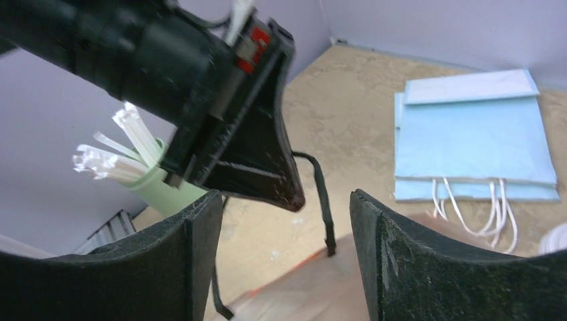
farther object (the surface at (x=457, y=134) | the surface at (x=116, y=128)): the surface at (x=116, y=128)
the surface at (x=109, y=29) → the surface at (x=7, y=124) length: 54.1 cm
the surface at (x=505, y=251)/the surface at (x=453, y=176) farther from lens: the surface at (x=453, y=176)
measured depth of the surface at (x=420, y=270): 6.9 cm
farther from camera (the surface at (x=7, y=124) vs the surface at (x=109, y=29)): the surface at (x=7, y=124)
